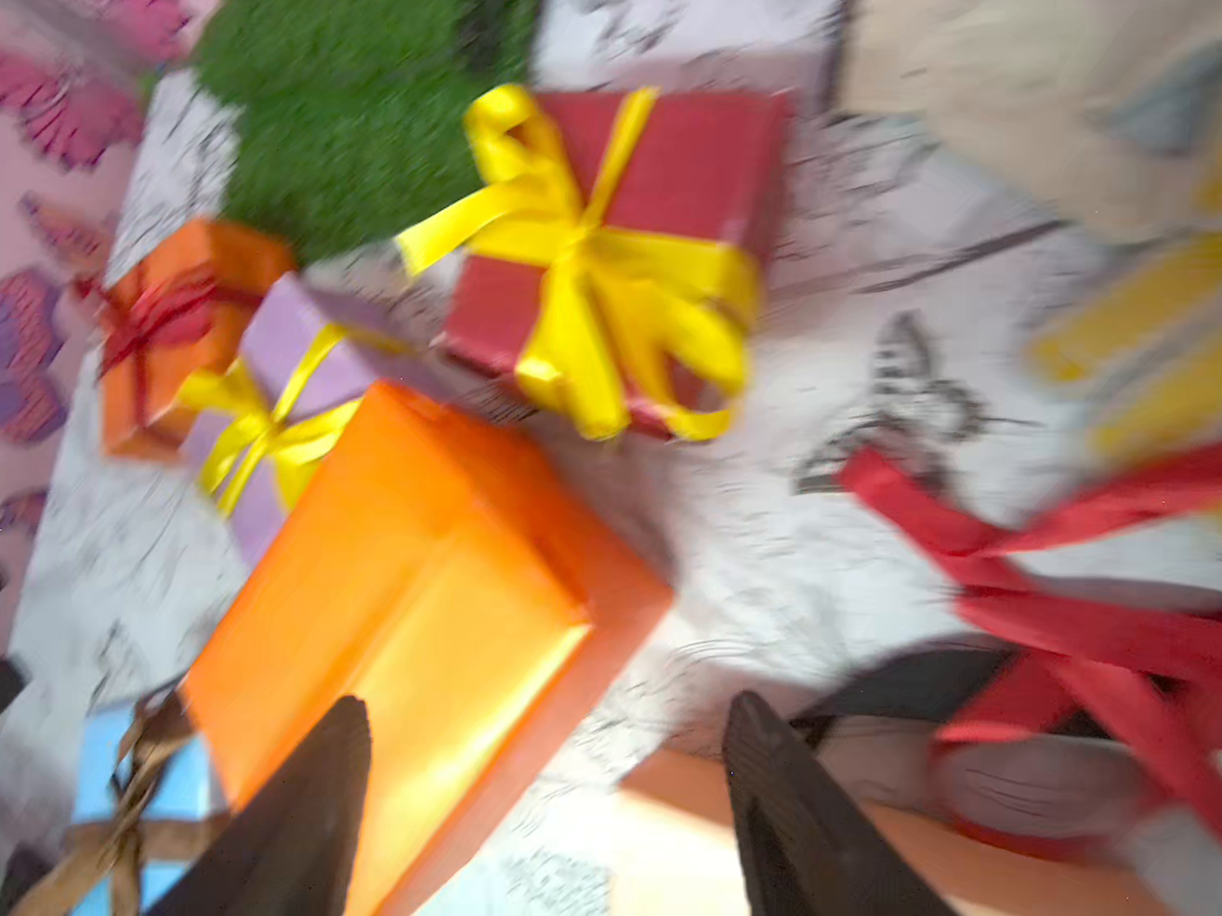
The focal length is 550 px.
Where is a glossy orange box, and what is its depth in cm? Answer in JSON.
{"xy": [182, 301], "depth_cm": 37.0}
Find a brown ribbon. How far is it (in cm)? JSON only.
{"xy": [111, 845], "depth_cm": 30.4}
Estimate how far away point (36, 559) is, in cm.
57.5
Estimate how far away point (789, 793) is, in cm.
7.2
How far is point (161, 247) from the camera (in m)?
0.406
